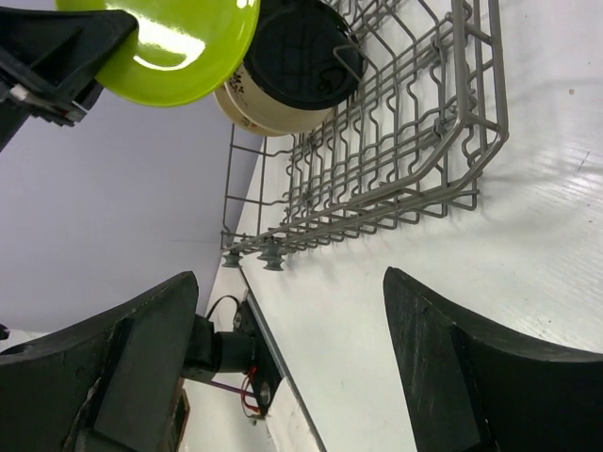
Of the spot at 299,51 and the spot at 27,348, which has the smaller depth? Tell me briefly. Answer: The spot at 27,348, I think.
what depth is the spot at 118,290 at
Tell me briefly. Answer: 78.5 cm or so.
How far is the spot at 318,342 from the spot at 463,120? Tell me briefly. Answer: It comes to 31.6 cm.
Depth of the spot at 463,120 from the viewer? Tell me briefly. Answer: Estimated at 18.7 cm.
